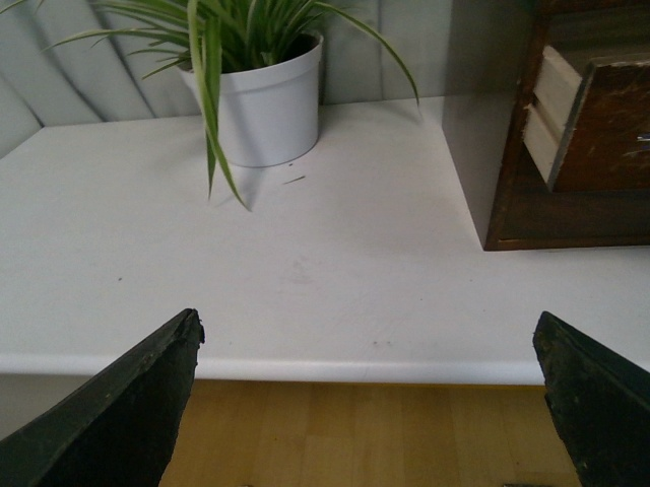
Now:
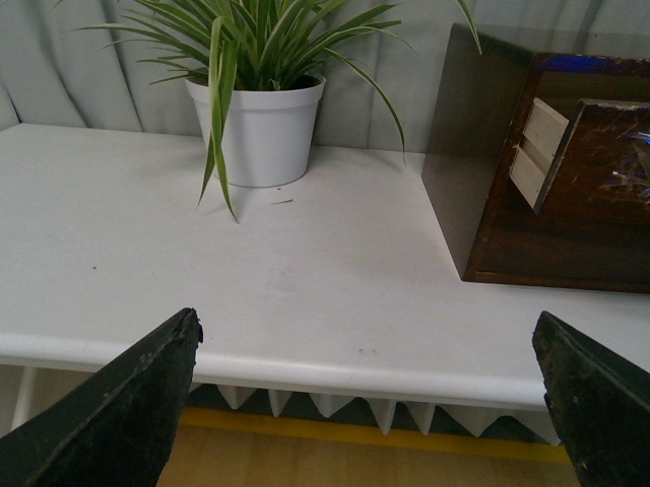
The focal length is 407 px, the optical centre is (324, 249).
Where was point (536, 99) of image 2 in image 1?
[547, 49]
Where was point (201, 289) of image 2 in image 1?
[218, 290]
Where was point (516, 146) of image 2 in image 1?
[528, 107]
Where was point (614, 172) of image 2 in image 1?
[640, 137]
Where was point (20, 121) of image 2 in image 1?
[42, 125]
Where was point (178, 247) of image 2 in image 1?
[194, 245]
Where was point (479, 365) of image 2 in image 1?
[499, 350]
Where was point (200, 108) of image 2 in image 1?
[196, 95]
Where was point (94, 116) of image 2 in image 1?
[107, 109]
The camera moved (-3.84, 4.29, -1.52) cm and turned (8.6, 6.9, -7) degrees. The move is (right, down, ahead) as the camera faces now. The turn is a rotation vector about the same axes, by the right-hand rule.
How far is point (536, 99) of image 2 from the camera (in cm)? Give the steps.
Same point in image 1: (547, 49)
Lens distortion: small
With the camera's turn undone = (547, 49) rotated by (-8.6, -6.9, 7) degrees = (494, 151)
Disparity in y = 151 - 99 = 52 px
Pixels from centre = 151 - 249 = -98 px
Depth = (focal length · move down - pixels from centre · move ahead) / disparity = (407 · 4.29 - (-98) · (-1.52)) / 52 = (1746.03 - 148.96) / 52 = 1597.07 / 52 = 30.7 cm
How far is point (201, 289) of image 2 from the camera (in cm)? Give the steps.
Same point in image 1: (218, 290)
Lens distortion: small
With the camera's turn undone = (218, 290) rotated by (-8.6, -6.9, 7) degrees = (152, 339)
Disparity in y = 339 - 289 = 50 px
Pixels from centre = 339 - 249 = 90 px
Depth = (focal length · move down - pixels from centre · move ahead) / disparity = (407 · 4.29 - 90 · (-1.52)) / 50 = (1746.03 - (-136.8)) / 50 = 1882.83 / 50 = 37.7 cm
